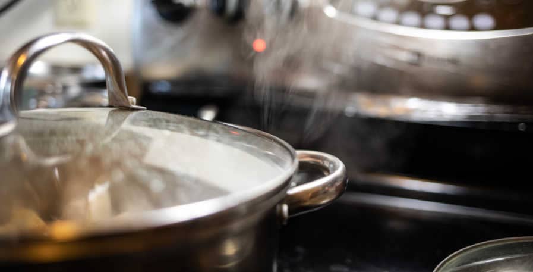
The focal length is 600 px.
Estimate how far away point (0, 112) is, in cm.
53.3
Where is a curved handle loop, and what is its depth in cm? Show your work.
Position in the image: (318, 186)
Edge pixels: (292, 216), (337, 158)
Size in pixels = √((337 − 292)² + (216 − 158)²) = 73 px
Real size ≈ 7.0 cm
Distance from the camera = focal length × real size ÷ size in pixels = 600 × 7.0 ÷ 73 = 57.5 cm
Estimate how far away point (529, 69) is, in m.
0.812
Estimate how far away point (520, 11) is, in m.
0.791
